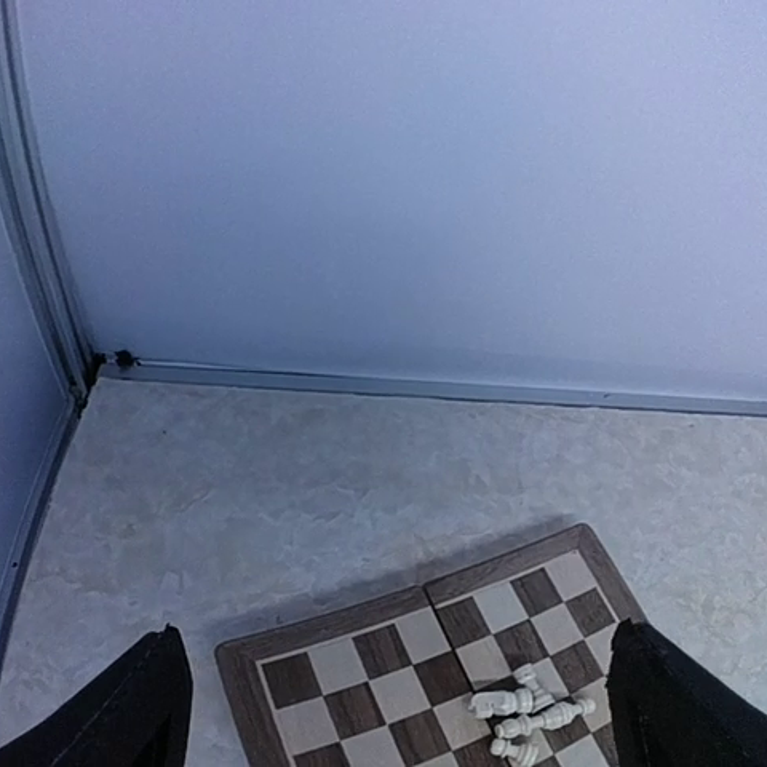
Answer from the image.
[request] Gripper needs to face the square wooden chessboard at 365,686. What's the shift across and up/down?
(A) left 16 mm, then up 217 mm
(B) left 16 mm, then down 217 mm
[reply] (B) left 16 mm, then down 217 mm
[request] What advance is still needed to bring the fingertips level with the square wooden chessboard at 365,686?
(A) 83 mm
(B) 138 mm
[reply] (B) 138 mm
